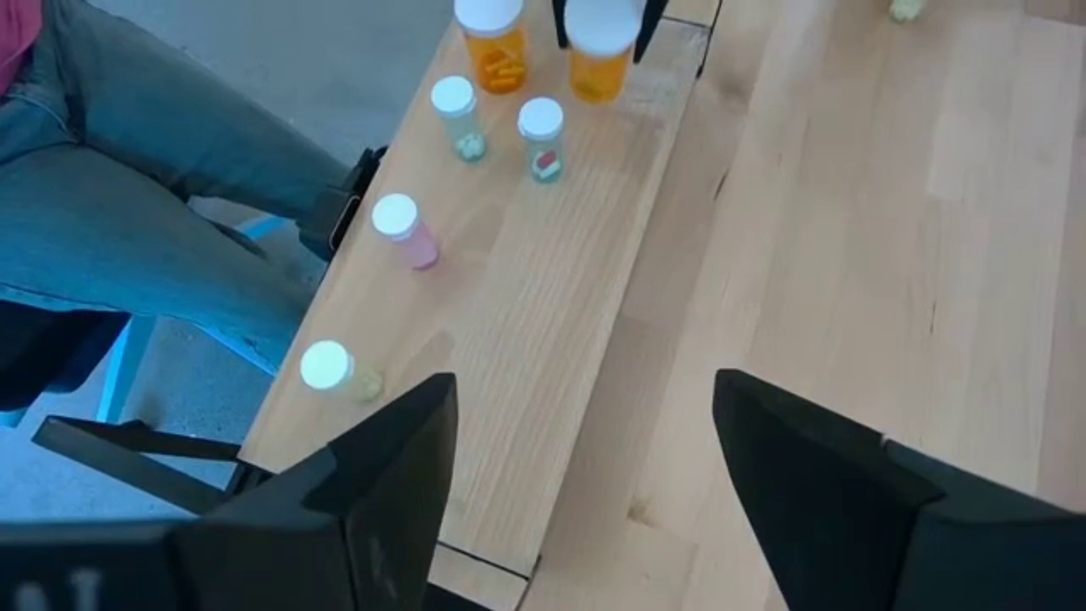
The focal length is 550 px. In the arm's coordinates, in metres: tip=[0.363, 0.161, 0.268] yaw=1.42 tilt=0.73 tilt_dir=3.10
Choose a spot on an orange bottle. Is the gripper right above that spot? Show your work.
Orange bottle: pixel (499, 67)
Where the gripper would land: (601, 475)
Gap right in the image: about -0.061 m
Gap up in the image: about 0.271 m
Image right, in the arm's axes = (cos(yaw), sin(yaw)) = (cos(1.42), sin(1.42)) = (0.150, 0.989)
Image up, in the arm's axes = (-sin(yaw), cos(yaw)) = (-0.989, 0.150)
Move = gap right * image right + gap up * image up = -0.061 * (0.150, 0.989) + 0.271 * (-0.989, 0.150) = (-0.277, -0.020) m
Target = tip + move = (0.363, 0.161) + (-0.277, -0.020) = (0.086, 0.141) m
Distance to move = sqrt((-0.277)^2 + (-0.020)^2) = 0.278 m
Lined up (within 0.02 m)? 0.278 >= 0.02, so no
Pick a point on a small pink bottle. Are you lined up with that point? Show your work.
Small pink bottle: pixel (397, 223)
Where the gripper would land: (601, 475)
Gap right in the image: about -0.111 m
Gap up in the image: about 0.132 m
Image right, in the arm's axes = (cos(yaw), sin(yaw)) = (cos(1.42), sin(1.42)) = (0.150, 0.989)
Image up, in the arm's axes = (-sin(yaw), cos(yaw)) = (-0.989, 0.150)
Move = gap right * image right + gap up * image up = -0.111 * (0.150, 0.989) + 0.132 * (-0.989, 0.150) = (-0.147, -0.090) m
Target = tip + move = (0.363, 0.161) + (-0.147, -0.090) = (0.216, 0.071) m
Distance to move = sqrt((-0.147)^2 + (-0.090)^2) = 0.172 m
Lined up (within 0.02 m)? 0.172 >= 0.02, so no
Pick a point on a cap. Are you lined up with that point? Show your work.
Cap: pixel (540, 112)
Where the gripper would land: (601, 475)
Gap right in the image: about -0.030 m
Gap up in the image: about 0.203 m
Image right, in the arm's axes = (cos(yaw), sin(yaw)) = (cos(1.42), sin(1.42)) = (0.150, 0.989)
Image up, in the arm's axes = (-sin(yaw), cos(yaw)) = (-0.989, 0.150)
Move = gap right * image right + gap up * image up = -0.030 * (0.150, 0.989) + 0.203 * (-0.989, 0.150) = (-0.205, 0.001) m
Target = tip + move = (0.363, 0.161) + (-0.205, 0.001) = (0.158, 0.162) m
Distance to move = sqrt((-0.205)^2 + 0.001^2) = 0.205 m
Lined up (within 0.02 m)? 0.205 >= 0.02, so no
